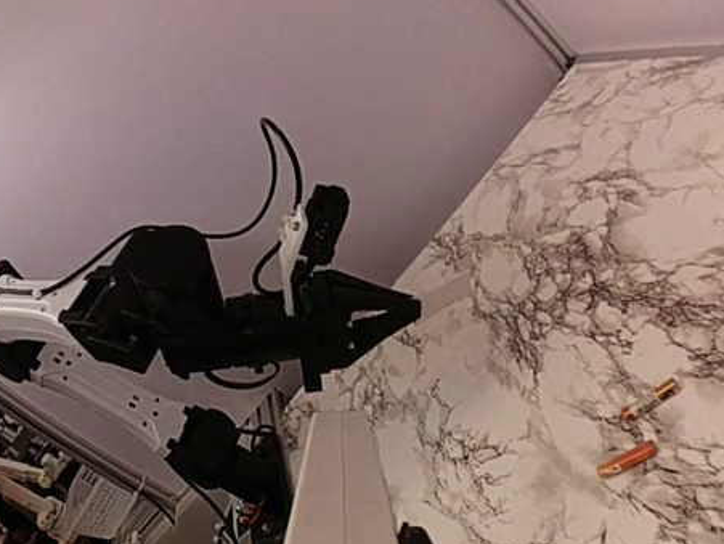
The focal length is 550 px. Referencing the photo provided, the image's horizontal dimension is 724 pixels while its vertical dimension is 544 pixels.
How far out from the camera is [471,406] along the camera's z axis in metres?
0.498

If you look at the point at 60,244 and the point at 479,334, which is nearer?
the point at 479,334

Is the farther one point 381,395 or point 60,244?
point 60,244

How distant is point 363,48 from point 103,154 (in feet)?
1.350

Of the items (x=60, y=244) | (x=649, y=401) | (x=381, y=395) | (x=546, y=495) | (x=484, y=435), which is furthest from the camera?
(x=60, y=244)

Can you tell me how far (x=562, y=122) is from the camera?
0.691 m

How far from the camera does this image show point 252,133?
2.529ft

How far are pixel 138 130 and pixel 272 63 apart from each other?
0.215 metres

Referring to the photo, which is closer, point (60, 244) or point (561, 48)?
point (60, 244)

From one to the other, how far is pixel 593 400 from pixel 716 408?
0.104 m

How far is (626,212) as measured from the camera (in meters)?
0.489

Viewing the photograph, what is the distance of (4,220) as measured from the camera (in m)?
0.708

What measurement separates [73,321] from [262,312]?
16.4cm

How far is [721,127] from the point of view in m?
0.438

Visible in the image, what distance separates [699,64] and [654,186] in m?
0.187

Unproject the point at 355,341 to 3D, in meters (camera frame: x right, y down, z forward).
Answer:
(-0.005, 0.054, 0.434)

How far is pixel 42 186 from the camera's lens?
0.712 m

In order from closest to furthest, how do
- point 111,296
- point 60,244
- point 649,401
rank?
point 649,401 → point 111,296 → point 60,244

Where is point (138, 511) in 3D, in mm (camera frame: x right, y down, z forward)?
(-462, 502, 1019)

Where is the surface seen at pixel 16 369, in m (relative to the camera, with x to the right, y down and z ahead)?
(-0.394, 0.112, 0.541)

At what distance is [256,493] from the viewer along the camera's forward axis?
64.5 cm

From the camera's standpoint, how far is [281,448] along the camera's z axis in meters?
0.729

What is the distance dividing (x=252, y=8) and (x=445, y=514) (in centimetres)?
68.8
